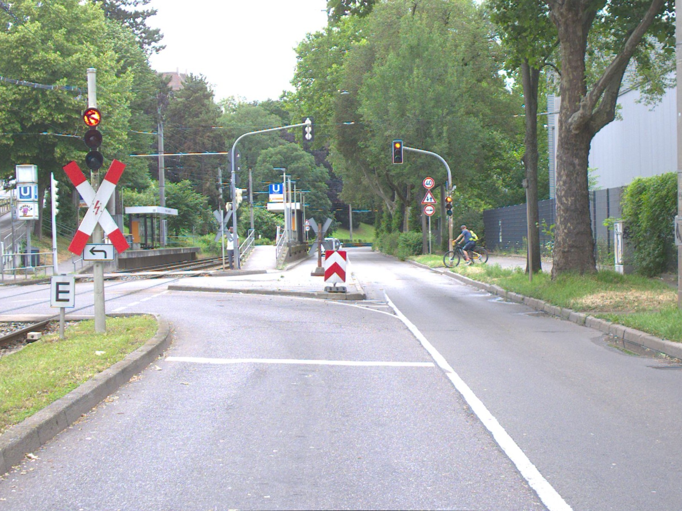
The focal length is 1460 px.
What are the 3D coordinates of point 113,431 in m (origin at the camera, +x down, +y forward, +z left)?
(1.28, 10.68, 1.66)

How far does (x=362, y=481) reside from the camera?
8.82 meters

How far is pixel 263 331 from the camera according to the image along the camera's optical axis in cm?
2139

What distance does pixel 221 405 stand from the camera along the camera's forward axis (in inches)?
488

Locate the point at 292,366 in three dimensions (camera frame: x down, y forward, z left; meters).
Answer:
(1.22, 16.10, 0.54)

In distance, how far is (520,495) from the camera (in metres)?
8.49

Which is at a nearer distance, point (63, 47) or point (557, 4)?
point (557, 4)

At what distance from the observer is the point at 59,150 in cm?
7194

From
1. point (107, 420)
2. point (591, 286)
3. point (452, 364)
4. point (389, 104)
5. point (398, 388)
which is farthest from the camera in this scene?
point (389, 104)

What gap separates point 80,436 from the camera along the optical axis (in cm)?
1042

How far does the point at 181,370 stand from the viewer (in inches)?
599

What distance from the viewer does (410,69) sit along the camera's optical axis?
7933 cm

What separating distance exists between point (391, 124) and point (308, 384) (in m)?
65.9

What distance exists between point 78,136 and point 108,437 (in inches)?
2440

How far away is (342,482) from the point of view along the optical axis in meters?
8.73

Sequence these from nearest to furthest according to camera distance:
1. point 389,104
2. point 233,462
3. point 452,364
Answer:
1. point 233,462
2. point 452,364
3. point 389,104

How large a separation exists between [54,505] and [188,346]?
1044 centimetres

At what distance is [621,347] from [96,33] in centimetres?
5596

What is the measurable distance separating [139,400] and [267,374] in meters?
2.49

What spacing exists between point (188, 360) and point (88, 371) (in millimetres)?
2783

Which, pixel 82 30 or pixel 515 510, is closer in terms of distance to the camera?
pixel 515 510

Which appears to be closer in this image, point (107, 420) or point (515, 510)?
point (515, 510)

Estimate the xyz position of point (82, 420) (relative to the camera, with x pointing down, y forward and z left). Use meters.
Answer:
(1.21, 10.79, 1.91)
